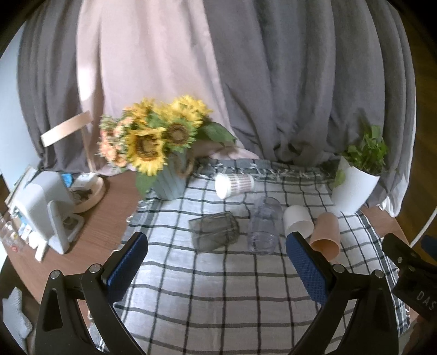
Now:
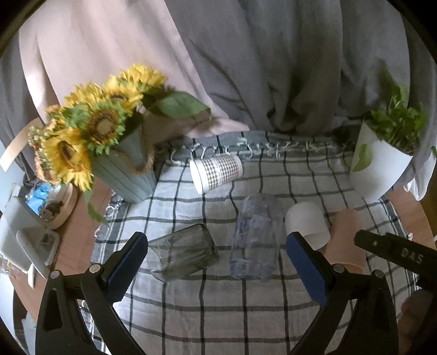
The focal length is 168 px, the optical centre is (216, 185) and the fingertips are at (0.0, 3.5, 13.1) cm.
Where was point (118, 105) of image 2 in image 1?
[188, 124]
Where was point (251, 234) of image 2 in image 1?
[261, 223]
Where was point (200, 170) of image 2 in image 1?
[226, 180]
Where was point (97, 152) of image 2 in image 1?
[173, 150]
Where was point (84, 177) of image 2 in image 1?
[153, 165]
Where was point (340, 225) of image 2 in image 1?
[321, 222]
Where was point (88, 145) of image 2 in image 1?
[167, 143]
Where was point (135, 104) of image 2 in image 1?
[197, 126]
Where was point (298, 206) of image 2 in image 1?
[293, 207]
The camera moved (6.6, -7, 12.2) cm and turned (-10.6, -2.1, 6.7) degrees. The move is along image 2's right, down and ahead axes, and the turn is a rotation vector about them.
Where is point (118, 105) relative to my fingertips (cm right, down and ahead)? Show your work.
Match in image 1: (188, 124)
Lens distortion: too large to triangulate
Estimated depth ≈ 17.4 cm
Right of the camera ≈ -12.7 cm
Down from the camera ≈ -10.5 cm
Offset = (right, down, depth) − fingertips = (-12.7, -10.5, 17.4) − (0.0, 3.5, 13.1) = (-12.7, -14.0, 4.3) cm
Would closing now pinch that exact spot? no
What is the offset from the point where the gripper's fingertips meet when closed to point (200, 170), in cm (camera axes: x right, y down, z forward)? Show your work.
Match in image 1: (226, 180)
Lens distortion: small
Corrected for the turn = (226, 180) rotated by (10.6, 2.1, -6.7) degrees = (230, 147)
Shift in x = 230 − 200 = 30 px
Pixels from centre = 230 − 216 = 14 px
Depth = (focal length × move right − pixels from centre × move ahead) ÷ shift = (168 × 6.6 − 14 × 12.2) ÷ 30 = (1108.8 − 170.8) ÷ 30 = 938 ÷ 30 = 31.3 cm
Right of the camera = (x − centre x) × depth ÷ focal length = (200 − 216) × 31.3 ÷ 168 = -3.0 cm
Down from the camera = (y − centre y) × depth ÷ focal length = (170 − 185) × 31.3 ÷ 168 = -2.8 cm
Offset = (right, down, depth) − fingertips = (-3.0, -2.8, 31.3) − (0.0, 3.5, 13.1) = (-3.0, -6.3, 18.2) cm
Would closing now pinch that exact spot? no
